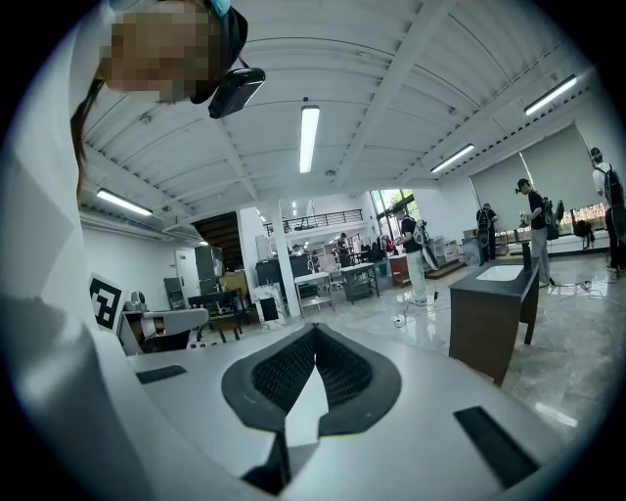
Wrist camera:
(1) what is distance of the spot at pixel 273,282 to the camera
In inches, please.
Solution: around 129.3 in
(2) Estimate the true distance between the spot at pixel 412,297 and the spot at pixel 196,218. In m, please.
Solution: around 5.197 m
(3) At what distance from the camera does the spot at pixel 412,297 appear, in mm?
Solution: around 2542 mm
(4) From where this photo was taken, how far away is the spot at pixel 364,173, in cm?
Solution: around 333.1 cm
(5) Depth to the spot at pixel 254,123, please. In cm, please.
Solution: around 145.0 cm
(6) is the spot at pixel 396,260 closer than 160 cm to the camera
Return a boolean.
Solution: false
